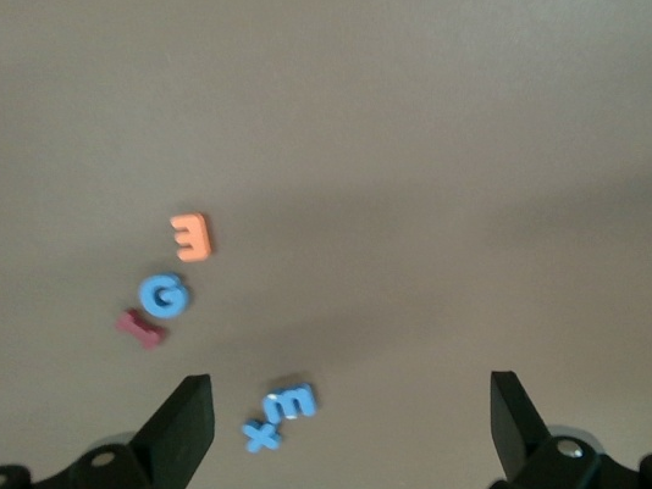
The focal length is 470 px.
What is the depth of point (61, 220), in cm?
33.5
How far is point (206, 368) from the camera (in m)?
0.356
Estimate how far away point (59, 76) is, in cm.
31.5
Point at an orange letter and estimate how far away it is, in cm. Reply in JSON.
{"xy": [193, 240], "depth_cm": 32.8}
